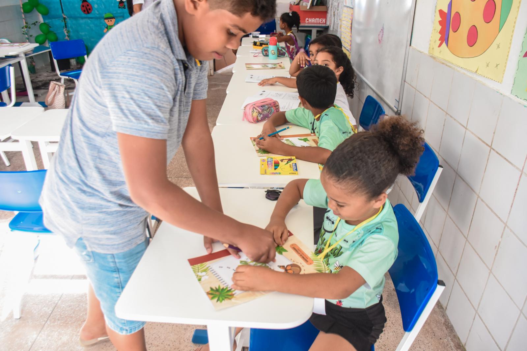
[INFO] point-to-point distance the yellow lanyard at (335, 228)–the cartoon print pencil case at (260, 110): 0.78m
[INFO] the blue pencil at (275, 132) z-depth: 1.87m
[INFO] the coloring book at (226, 265) camera distance: 1.21m
[INFO] distance from camera to the cardboard box at (311, 14): 4.55m
[INFO] more distant: the yellow lanyard at (335, 228) or the boy holding blue pencil at (310, 117): the boy holding blue pencil
[INFO] the cartoon print pencil case at (260, 110) z distance from camera: 2.00m
[INFO] Distance (the coloring book at (226, 265), the cardboard box at (311, 14)): 3.76m
[INFO] point (169, 30) depth from viewpoint: 1.05m
